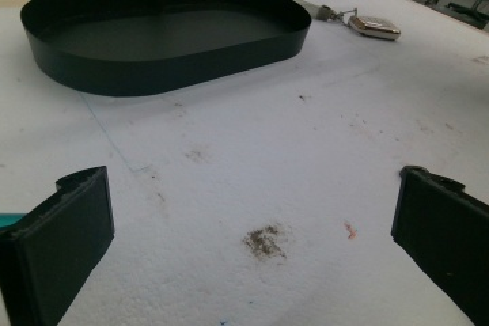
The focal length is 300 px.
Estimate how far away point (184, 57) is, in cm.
23.2
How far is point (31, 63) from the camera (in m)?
0.24
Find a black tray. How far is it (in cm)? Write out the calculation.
Position in the image: (137, 48)
Endpoints: (31, 48), (299, 48)
Span in the image = 299 - 31 = 268 px
Real span ≈ 25.0 cm
Depth = focal length · real span / span in the image = 300 · 25.0 / 268 = 28.0 cm
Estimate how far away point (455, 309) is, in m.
0.15
